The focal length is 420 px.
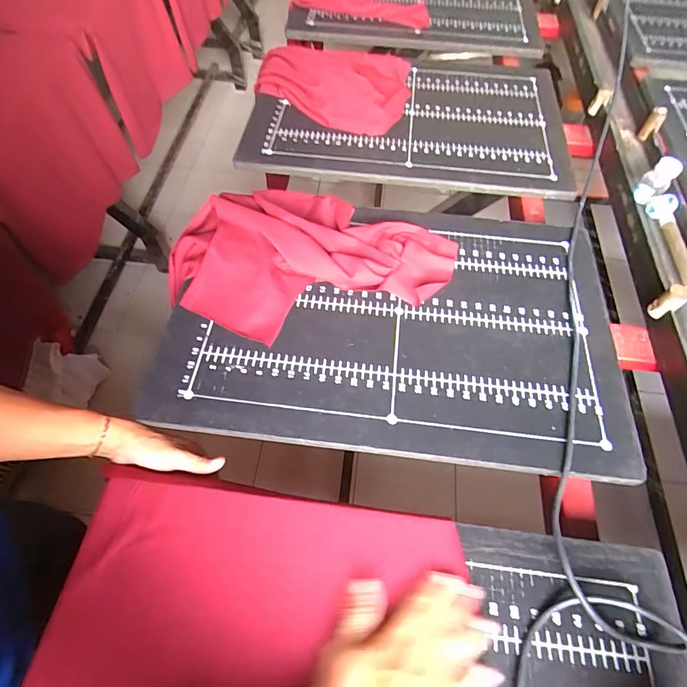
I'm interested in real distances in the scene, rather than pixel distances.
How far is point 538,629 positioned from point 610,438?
0.228 m

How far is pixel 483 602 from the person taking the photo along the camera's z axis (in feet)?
1.344

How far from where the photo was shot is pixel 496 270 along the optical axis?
2.097ft

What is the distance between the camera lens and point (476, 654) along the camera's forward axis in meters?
0.387

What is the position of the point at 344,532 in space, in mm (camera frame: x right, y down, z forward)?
(1, 195, 437)

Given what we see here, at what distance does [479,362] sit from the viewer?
1.805 feet

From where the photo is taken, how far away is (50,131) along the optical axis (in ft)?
3.661

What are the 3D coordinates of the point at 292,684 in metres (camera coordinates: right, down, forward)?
(-0.044, 0.295, 0.367)

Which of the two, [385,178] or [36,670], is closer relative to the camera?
[36,670]

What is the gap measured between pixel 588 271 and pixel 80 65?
1.289m

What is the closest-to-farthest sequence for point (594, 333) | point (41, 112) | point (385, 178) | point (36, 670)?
point (36, 670) < point (594, 333) < point (385, 178) < point (41, 112)

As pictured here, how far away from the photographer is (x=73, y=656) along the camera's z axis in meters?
0.393

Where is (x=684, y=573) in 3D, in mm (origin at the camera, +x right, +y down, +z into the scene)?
(1001, 674, 1244)

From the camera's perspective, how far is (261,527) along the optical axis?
44.3cm

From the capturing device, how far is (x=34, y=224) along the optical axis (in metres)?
1.189

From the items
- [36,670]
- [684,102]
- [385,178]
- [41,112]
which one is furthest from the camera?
[41,112]

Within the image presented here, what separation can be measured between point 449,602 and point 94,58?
4.593 feet

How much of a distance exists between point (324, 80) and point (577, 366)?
721 millimetres

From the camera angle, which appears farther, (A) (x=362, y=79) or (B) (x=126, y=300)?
(B) (x=126, y=300)

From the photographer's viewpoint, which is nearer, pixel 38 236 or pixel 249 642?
pixel 249 642

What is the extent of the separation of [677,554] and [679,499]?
0.181 meters

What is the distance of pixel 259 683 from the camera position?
371mm

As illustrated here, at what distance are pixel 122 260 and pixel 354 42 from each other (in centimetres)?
125.1
